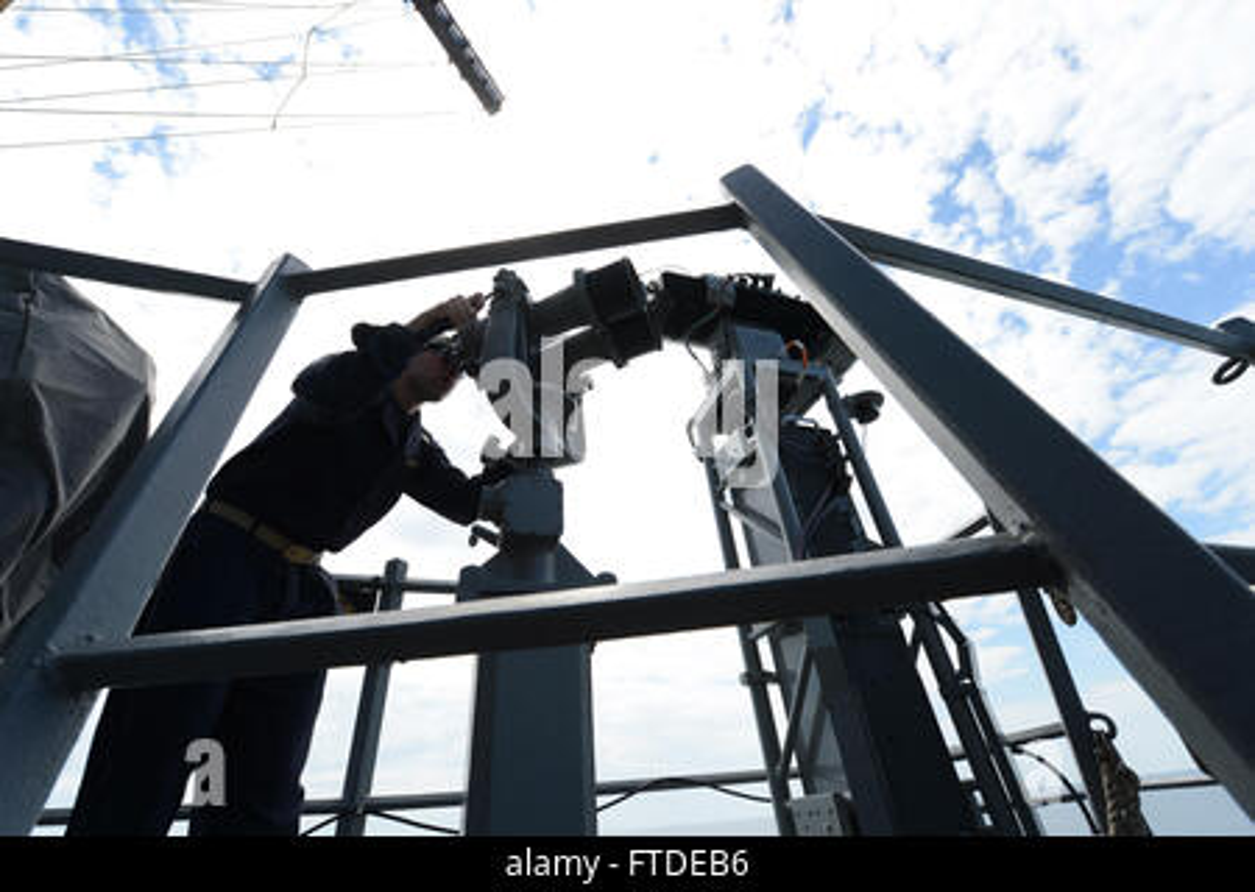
Checking: how far is the large binoculars at (561, 324) from the sailor at (274, 581) in meters? Round it. Answer in JSON. Answer: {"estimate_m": 0.8}
